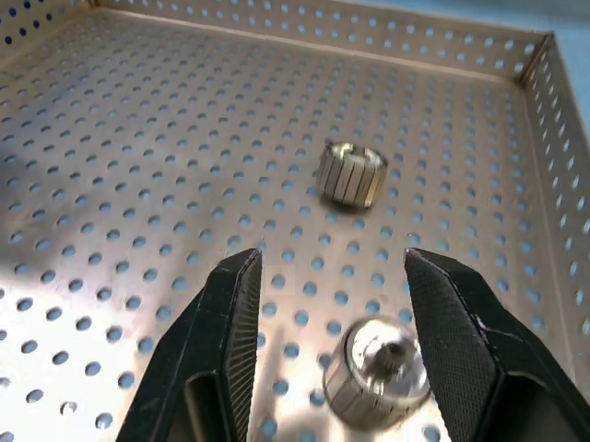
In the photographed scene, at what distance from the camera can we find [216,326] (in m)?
0.07

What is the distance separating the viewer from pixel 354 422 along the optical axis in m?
0.14

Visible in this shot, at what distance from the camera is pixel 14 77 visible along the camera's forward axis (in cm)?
26.6

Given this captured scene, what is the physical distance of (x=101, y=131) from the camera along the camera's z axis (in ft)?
0.77

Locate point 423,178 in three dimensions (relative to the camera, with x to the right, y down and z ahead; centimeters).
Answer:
(8.3, -2.6, 22.3)

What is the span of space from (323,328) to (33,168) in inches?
7.52

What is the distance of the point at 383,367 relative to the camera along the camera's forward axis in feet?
0.42

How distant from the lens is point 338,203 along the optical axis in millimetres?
209

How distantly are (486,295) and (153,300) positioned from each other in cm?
14.3

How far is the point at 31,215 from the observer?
0.19 metres

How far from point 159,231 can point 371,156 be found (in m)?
0.12

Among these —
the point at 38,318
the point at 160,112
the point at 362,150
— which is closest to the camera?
the point at 38,318

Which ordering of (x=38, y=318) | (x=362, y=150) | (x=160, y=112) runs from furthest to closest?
(x=160, y=112) > (x=362, y=150) > (x=38, y=318)

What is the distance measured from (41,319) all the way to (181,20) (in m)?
0.28

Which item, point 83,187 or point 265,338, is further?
point 83,187

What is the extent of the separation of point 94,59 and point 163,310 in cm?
22.9

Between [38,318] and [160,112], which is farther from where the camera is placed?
[160,112]

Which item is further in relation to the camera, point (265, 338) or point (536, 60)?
point (536, 60)

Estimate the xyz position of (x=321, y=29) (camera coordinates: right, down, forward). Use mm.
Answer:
(28, -166, 314)

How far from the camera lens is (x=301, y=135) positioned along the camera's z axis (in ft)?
0.79

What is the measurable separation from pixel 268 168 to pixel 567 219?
0.545 feet

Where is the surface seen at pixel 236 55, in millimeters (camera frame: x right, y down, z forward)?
(-43, -135, 297)

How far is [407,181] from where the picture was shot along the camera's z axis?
221 mm
